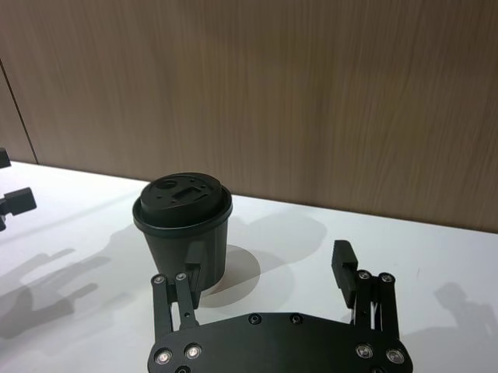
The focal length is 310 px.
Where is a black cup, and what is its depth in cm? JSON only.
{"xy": [182, 211], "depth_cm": 24.8}
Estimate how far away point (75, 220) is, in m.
0.427
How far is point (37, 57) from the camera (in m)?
0.481
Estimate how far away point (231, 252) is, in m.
0.363
